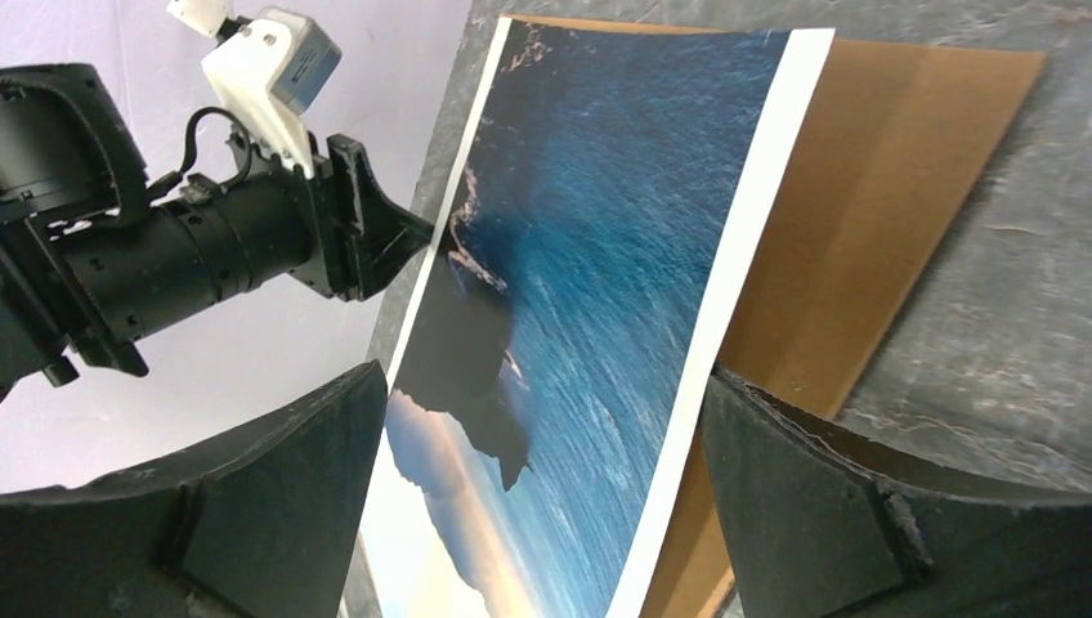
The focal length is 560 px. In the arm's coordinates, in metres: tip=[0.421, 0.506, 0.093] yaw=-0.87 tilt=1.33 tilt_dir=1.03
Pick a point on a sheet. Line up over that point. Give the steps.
Sheet: pixel (631, 135)
Where the gripper would land: (710, 395)
Gap right in the picture ≈ -0.025 m
Gap up in the picture ≈ 0.113 m
Picture right, in the arm's axes = (cos(yaw), sin(yaw)) = (cos(-0.87), sin(-0.87)) = (0.645, -0.764)
Picture up, in the arm's axes = (-sin(yaw), cos(yaw)) = (0.764, 0.645)
Move = gap right * picture right + gap up * picture up = -0.025 * (0.645, -0.764) + 0.113 * (0.764, 0.645) = (0.070, 0.092) m
Target = tip + move = (0.421, 0.506) + (0.070, 0.092) = (0.491, 0.598) m
Length of the move = sqrt(0.070^2 + 0.092^2) = 0.116 m
Already lined up (within 0.02 m)? 0.116 >= 0.02, so no
